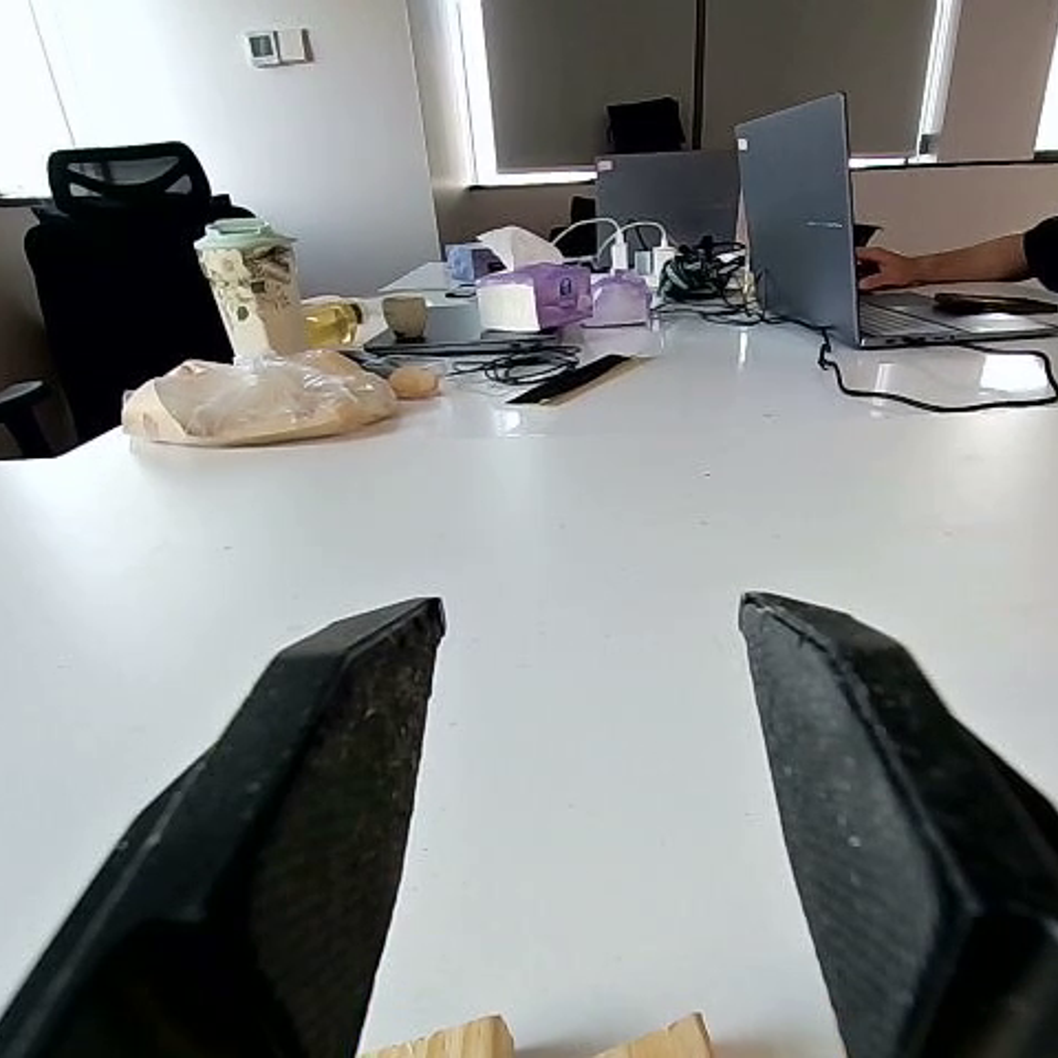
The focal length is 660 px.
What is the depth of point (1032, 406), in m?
0.579
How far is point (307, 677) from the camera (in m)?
0.068
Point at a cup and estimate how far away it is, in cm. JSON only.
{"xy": [254, 267], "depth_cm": 63.3}
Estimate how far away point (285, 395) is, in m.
0.570
